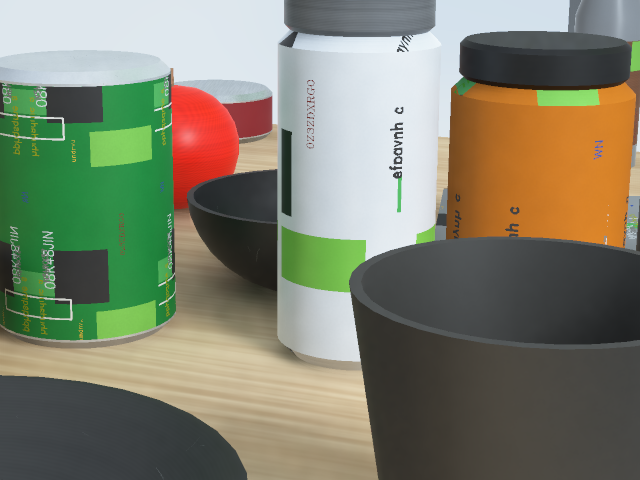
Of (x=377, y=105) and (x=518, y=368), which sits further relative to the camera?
(x=377, y=105)

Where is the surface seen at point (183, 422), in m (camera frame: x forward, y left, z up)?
(0.396, 0.041, -0.055)

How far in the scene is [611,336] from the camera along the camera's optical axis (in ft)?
1.154

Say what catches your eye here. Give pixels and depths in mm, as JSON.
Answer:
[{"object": "jar", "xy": [350, 158], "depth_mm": 473}]

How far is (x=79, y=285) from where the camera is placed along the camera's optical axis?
0.510m

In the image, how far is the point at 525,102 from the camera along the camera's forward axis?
0.481 m

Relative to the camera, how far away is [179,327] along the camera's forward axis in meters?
0.547

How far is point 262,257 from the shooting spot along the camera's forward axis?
563 millimetres

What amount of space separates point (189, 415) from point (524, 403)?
0.146 meters

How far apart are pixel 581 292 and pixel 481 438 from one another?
0.082 m

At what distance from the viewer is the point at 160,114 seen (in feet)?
1.691

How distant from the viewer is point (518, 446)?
28.6 cm

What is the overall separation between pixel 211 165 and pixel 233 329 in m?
0.188

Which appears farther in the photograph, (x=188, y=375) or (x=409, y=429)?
(x=188, y=375)

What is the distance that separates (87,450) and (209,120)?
0.339m

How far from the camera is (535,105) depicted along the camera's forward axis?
480 millimetres

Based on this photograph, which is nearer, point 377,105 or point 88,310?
point 377,105

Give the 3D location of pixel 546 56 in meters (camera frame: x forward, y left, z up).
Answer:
(0.477, -0.082, 0.067)
